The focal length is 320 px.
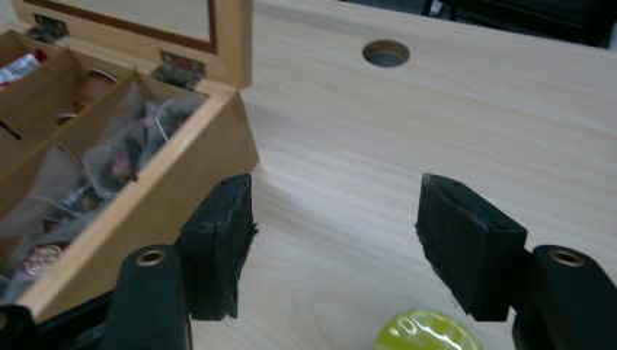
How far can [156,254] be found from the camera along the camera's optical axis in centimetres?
6.7

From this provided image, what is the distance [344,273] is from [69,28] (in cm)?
27.6

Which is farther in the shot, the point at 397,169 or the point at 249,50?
the point at 397,169

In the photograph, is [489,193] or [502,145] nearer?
[489,193]

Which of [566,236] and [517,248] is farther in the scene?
[566,236]

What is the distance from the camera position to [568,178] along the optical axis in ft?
0.764

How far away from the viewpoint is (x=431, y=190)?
0.298ft

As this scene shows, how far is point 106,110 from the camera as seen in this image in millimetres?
206

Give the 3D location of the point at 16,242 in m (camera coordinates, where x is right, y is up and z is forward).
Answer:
(-0.163, -0.038, 0.176)

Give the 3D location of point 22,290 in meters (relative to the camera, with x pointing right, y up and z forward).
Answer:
(-0.133, -0.054, 0.146)

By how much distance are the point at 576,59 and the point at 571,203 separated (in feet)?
0.598

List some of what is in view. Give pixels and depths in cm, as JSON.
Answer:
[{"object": "tea box", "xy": [147, 212], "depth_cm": 16.3}, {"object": "green-lidded capsule", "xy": [425, 330], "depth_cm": 15.0}, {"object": "bench", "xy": [438, 146], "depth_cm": 25.8}]

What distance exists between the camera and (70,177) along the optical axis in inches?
7.21

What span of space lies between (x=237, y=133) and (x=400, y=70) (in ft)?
0.619

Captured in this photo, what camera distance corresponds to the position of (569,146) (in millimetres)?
250

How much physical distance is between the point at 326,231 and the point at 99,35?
0.219 metres

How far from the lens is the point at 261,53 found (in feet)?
1.132

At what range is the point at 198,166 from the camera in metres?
0.189
